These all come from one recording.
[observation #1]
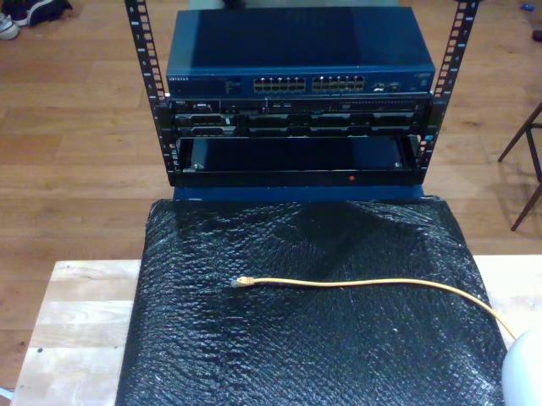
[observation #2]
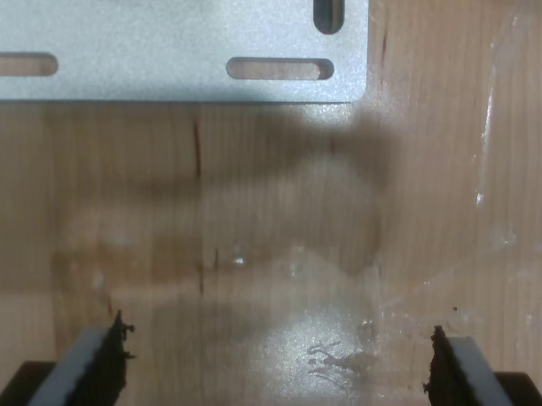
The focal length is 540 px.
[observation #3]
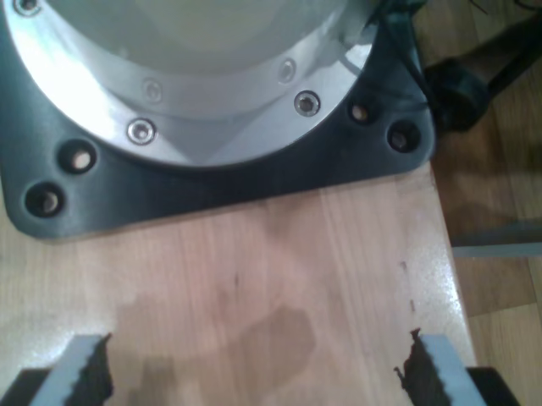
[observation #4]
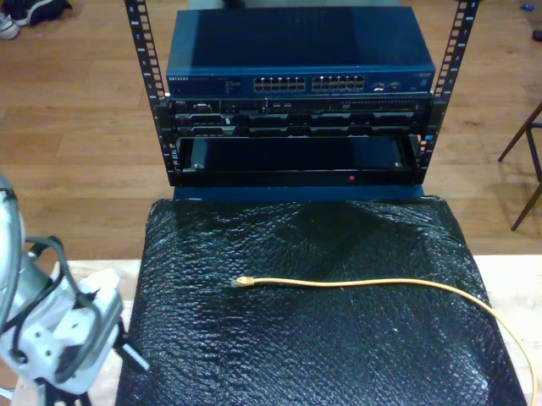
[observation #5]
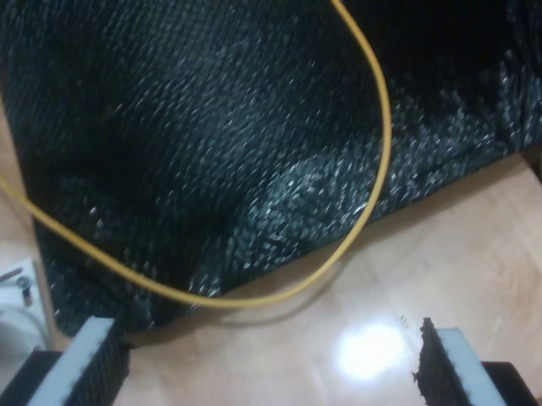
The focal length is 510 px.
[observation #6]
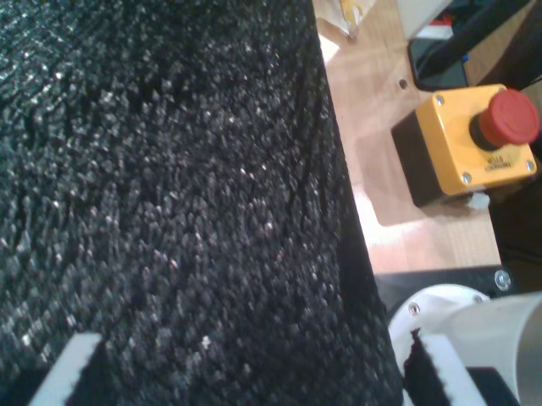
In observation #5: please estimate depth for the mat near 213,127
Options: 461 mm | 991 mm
461 mm
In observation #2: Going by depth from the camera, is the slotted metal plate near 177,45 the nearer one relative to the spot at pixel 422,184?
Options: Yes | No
Yes
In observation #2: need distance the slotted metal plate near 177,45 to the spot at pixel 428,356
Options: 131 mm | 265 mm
131 mm
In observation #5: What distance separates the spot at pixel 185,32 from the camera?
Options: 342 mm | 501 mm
501 mm
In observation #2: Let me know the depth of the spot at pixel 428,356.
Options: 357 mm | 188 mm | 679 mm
188 mm
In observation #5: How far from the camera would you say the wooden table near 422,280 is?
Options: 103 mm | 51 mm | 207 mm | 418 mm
418 mm
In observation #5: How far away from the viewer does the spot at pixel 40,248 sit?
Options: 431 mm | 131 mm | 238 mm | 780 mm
431 mm
